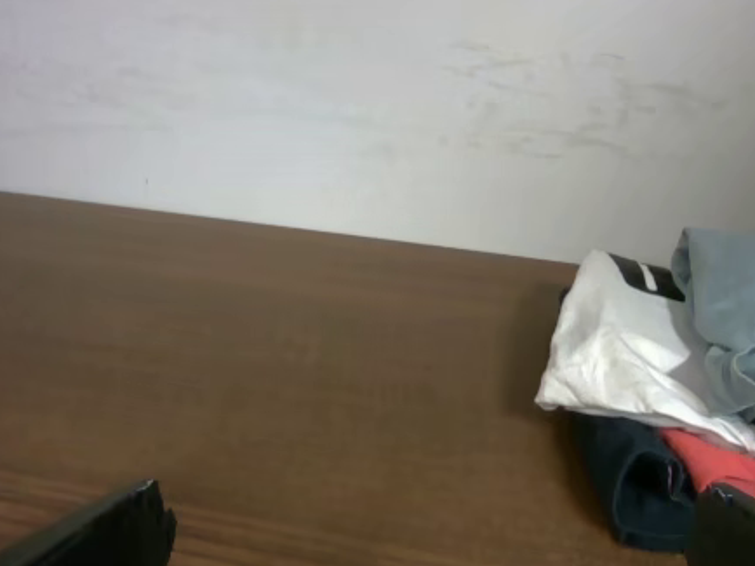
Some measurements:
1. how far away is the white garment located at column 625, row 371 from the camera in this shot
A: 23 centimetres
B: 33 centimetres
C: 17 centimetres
B: 33 centimetres
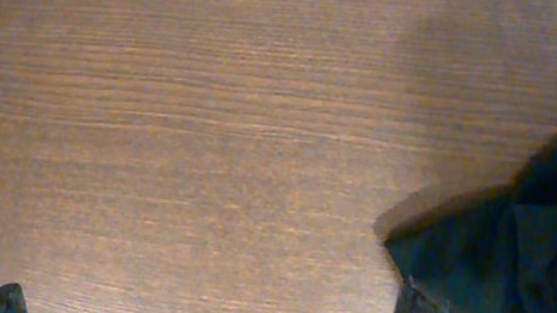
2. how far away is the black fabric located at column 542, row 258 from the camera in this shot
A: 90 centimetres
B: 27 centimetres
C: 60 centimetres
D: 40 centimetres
B: 27 centimetres
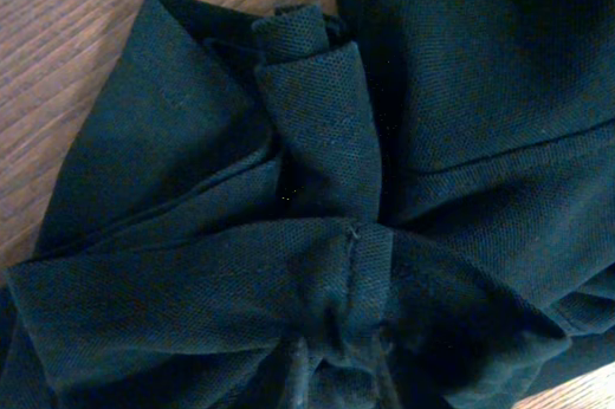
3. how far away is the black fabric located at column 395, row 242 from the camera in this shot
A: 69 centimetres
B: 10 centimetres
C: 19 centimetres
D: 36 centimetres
B: 10 centimetres
